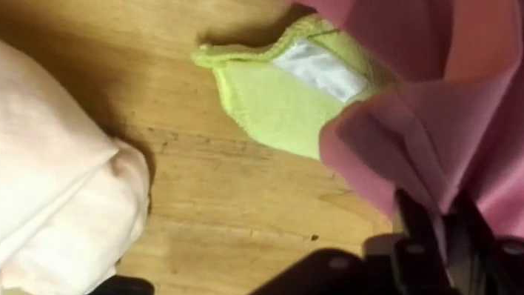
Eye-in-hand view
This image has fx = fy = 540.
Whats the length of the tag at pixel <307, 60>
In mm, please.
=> Tip to tip, the tag at pixel <307, 60> measures about 39 millimeters.
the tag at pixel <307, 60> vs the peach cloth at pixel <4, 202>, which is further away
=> Of the tag at pixel <307, 60> and the peach cloth at pixel <4, 202>, the one with the larger depth is the tag.
